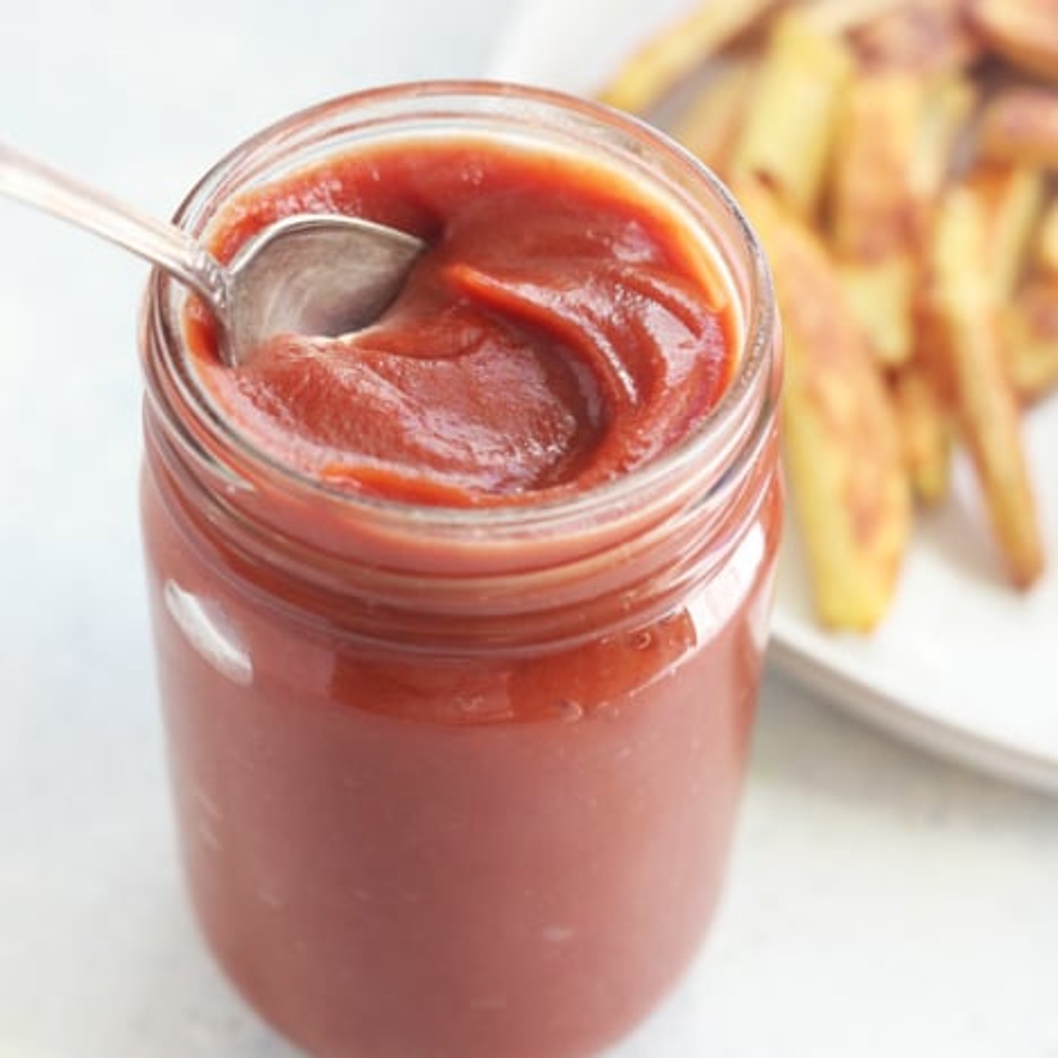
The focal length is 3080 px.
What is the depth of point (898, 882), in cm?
43.1
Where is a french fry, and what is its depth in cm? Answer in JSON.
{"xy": [833, 428], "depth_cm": 42.6}
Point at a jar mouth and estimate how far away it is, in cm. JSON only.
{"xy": [534, 127], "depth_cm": 36.2}
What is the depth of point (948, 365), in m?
0.450
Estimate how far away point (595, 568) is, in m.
0.325
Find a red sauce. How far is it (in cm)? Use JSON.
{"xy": [487, 333], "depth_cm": 34.0}
